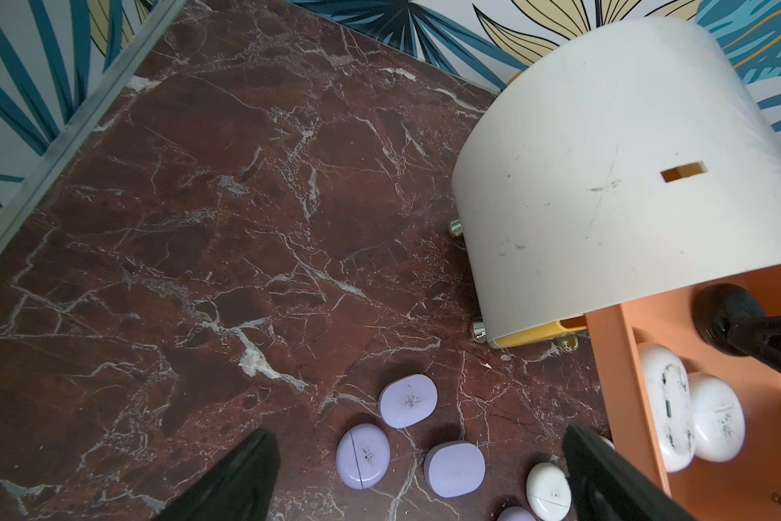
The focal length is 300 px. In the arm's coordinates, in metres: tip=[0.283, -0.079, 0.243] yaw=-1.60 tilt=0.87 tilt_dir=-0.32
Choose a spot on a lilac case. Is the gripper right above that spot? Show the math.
Lilac case: pixel (362, 449)
Where the gripper would land: (344, 403)
Offset right in the image ≈ 0.017 m
Offset up in the image ≈ -0.036 m
Image right, in the arm's axes = (cos(yaw), sin(yaw)) = (cos(-1.60), sin(-1.60)) = (-0.029, -1.000)
Image up, in the arm's axes = (-sin(yaw), cos(yaw)) = (1.000, -0.029)
Move = offset right * image right + offset up * image up = 0.017 * (-0.029, -1.000) + (-0.036) * (1.000, -0.029) = (-0.036, -0.016) m
New position = tip + move = (0.283, -0.079) + (-0.036, -0.016) = (0.247, -0.095) m
Distance to move = sqrt((-0.036)^2 + (-0.016)^2) = 0.039 m
Lined up (within 0.02 m)? 0.039 >= 0.02, so no
